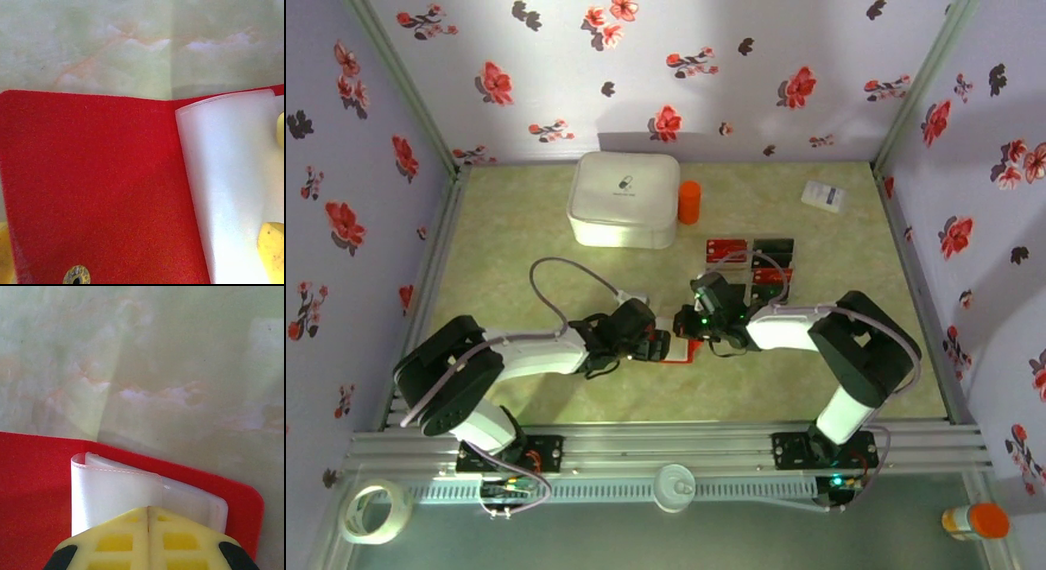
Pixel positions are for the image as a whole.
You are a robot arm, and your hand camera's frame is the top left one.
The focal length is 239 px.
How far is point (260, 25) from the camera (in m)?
0.127
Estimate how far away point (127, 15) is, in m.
0.115
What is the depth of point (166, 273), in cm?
10.2
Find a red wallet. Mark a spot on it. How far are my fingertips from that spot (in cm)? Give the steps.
Where the fingertips would meet: pixel (139, 219), depth ≈ 9.5 cm
Red wallet: pixel (94, 181), depth ≈ 10.1 cm
Ahead = object depth - fingertip depth = 10.1 - 9.5 = 0.6 cm
Right of the fingertips ≈ -1.9 cm
Down from the fingertips ≈ -1.4 cm
Straight-line distance = √(ahead² + right² + down²) = √(0.6² + (-1.9)² + (-1.4)²) = 2.4 cm
